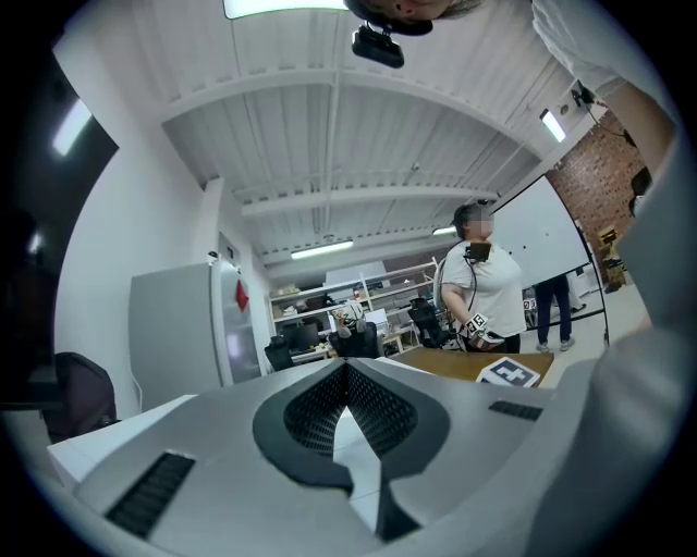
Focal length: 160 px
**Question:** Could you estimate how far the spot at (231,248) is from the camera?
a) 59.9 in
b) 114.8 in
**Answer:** a)

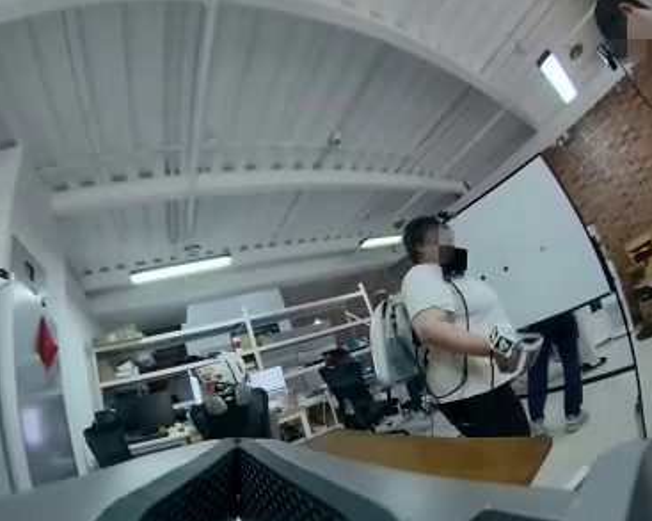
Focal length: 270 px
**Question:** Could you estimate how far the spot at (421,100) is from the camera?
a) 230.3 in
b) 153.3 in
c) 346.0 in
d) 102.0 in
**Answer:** d)

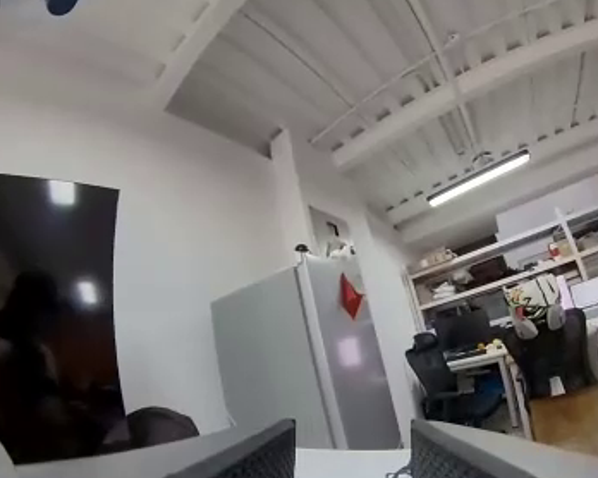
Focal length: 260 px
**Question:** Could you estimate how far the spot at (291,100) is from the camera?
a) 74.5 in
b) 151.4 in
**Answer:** a)

